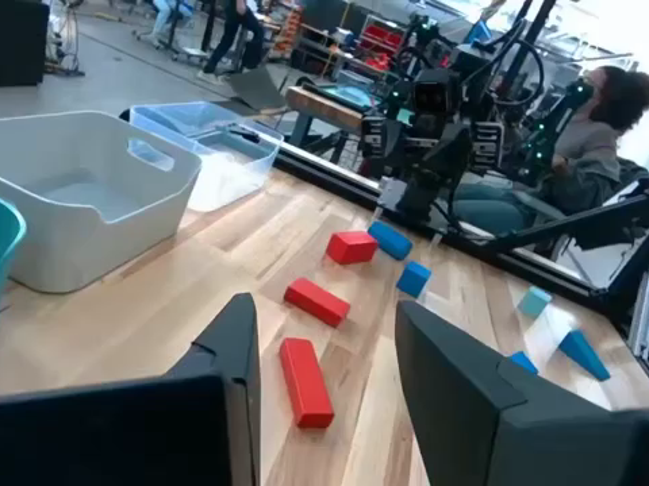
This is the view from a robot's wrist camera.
### Locate the light teal block @ [536, 301] first; is the red block @ [304, 378] on its left or right side in the image?
Left

### In the frame, which way do you look from the light teal block @ [536, 301] to find the red block @ [304, 378]: down or up?
Down

### If the robot picked up the red block @ [304, 378] and set it down at the light teal block @ [536, 301], would the object move farther from the camera or closer to the camera?
Farther

### Is the red block @ [304, 378] narrow enough to grasp if the fingers open to 0.43 inches? Answer yes or no.
No

